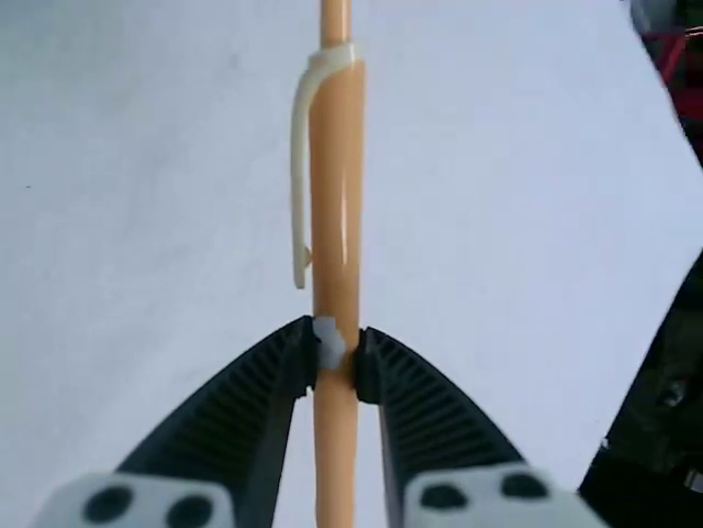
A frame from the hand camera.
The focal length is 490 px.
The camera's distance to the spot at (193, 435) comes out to 9 centimeters.
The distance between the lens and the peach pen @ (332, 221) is 12 centimeters.
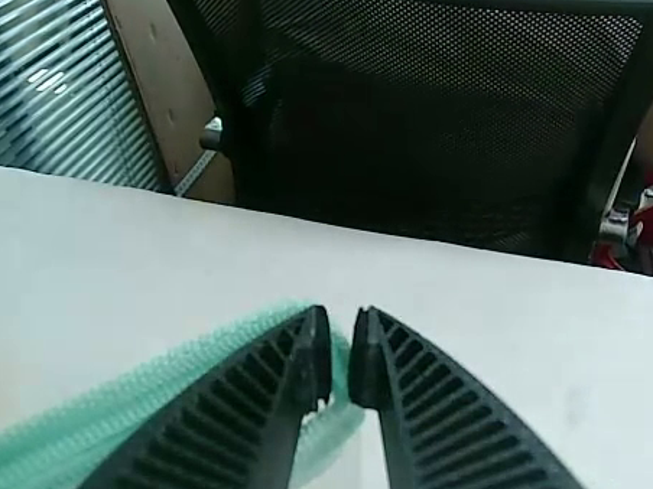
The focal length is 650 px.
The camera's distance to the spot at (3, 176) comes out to 48 centimeters.
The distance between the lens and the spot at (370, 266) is 40 centimeters.
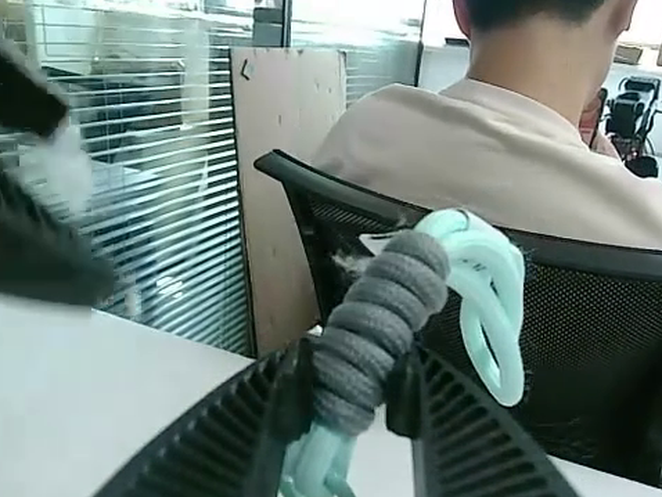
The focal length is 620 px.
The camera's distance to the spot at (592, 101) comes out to 67 centimeters.
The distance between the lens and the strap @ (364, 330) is 13 centimeters.
